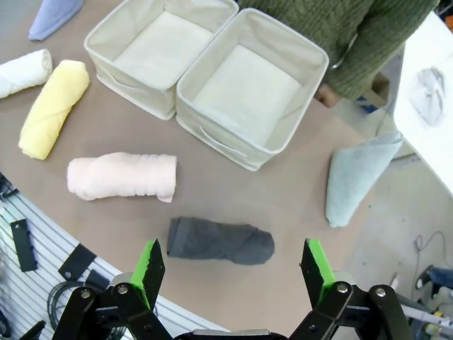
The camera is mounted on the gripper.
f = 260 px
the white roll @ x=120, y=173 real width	8.1 centimetres
